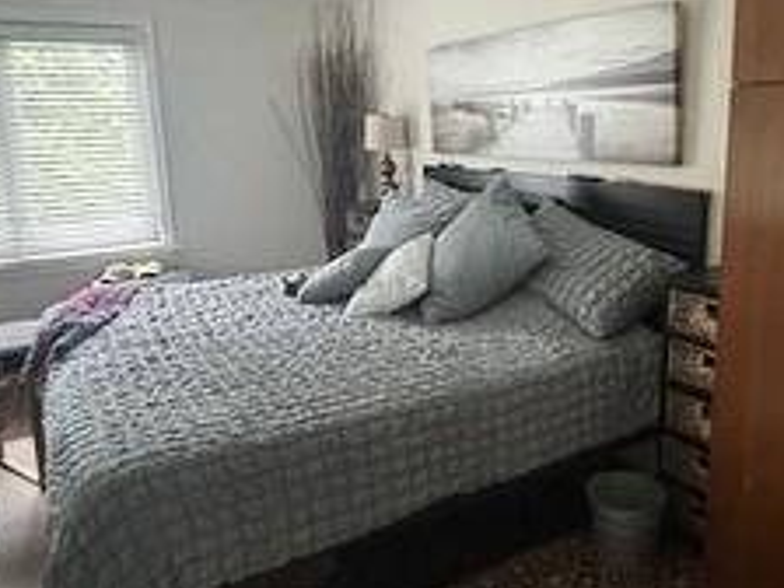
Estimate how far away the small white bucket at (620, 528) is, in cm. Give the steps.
Opposite edges: (625, 470), (625, 574)
Real size: about 33.9 cm
Apparent size = 574 - 470 = 104 px
Focal length: about 700 px
Depth = focal length * real size / apparent size = 700 * 33.9 / 104 = 228.2 cm
